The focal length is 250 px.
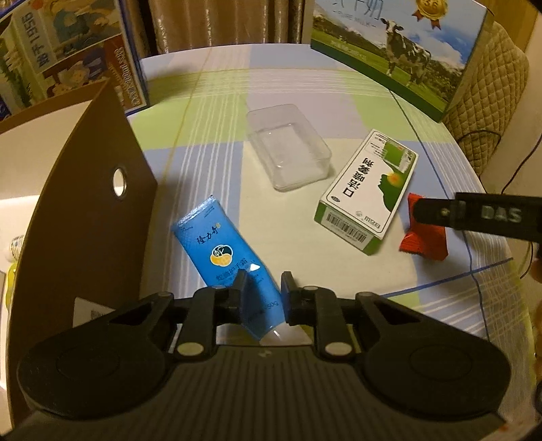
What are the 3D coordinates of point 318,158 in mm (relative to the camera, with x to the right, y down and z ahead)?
(50, -53, 231)

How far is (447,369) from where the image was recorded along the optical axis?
42mm

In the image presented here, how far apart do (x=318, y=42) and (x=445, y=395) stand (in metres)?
0.49

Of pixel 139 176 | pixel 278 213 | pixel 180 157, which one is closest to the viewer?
pixel 139 176

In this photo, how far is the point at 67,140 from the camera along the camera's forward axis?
9.3 centimetres

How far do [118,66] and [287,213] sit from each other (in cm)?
25.9

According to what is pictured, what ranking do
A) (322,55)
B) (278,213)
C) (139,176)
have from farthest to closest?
(322,55) → (278,213) → (139,176)

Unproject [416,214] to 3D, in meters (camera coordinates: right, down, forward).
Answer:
(0.112, 0.000, 0.163)

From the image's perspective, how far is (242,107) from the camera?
0.948 ft

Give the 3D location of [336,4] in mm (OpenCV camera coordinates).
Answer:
(115, -338, 287)

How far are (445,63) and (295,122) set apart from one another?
23.2cm

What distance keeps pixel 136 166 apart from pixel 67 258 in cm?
10.1

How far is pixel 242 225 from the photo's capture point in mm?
206

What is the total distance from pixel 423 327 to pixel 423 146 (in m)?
0.28

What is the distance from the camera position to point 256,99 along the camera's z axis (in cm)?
29.7

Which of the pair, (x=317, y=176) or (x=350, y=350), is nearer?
(x=350, y=350)

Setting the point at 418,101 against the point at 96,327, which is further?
the point at 418,101

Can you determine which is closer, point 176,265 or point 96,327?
point 96,327

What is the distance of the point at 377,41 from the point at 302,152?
0.24 m

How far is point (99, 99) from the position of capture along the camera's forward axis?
0.12 meters

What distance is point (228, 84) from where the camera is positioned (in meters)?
0.32

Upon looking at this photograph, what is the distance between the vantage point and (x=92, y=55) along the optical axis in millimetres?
194

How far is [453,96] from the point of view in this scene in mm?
251
